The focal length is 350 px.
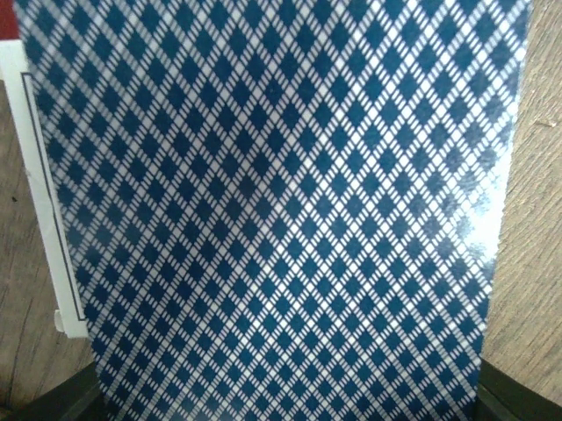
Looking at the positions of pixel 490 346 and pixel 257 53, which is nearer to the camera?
pixel 257 53

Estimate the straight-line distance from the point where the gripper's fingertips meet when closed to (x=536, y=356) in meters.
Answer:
0.07

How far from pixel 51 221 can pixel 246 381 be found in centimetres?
5.4

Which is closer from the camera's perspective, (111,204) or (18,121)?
(111,204)

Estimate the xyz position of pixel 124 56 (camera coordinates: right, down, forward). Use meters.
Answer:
(-0.020, -0.020, 0.044)

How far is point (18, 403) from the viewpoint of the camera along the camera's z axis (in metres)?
0.11

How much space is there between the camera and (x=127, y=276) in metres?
0.05

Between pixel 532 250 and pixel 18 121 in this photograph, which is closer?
pixel 18 121

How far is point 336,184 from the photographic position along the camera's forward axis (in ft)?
0.15

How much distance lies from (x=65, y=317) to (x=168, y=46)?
6.8cm

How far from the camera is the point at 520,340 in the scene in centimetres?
9.5

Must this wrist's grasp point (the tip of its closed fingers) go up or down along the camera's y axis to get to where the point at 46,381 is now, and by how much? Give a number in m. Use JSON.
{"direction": "down", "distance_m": 0.018}

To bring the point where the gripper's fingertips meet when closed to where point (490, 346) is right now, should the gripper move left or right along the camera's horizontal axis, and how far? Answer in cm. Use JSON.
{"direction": "right", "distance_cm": 5.7}

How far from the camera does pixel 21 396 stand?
10.7 cm

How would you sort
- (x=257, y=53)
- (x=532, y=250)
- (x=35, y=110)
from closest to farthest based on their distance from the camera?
(x=257, y=53) < (x=35, y=110) < (x=532, y=250)

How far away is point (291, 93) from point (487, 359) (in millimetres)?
96

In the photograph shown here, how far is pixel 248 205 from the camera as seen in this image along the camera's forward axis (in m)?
0.05

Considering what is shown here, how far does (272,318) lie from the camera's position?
5.3cm

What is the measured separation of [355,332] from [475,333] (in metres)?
0.02

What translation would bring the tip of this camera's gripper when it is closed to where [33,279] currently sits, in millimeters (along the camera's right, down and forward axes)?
(-72, -16, 2)

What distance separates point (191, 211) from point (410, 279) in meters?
0.03

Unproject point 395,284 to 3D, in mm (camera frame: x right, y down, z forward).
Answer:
(16, 10, 50)

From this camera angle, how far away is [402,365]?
2.12 inches

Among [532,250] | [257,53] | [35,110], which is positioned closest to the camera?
[257,53]

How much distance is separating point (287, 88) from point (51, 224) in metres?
0.06

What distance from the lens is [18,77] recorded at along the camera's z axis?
0.217 feet

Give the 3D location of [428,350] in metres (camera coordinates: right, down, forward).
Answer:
(0.022, 0.021, 0.053)
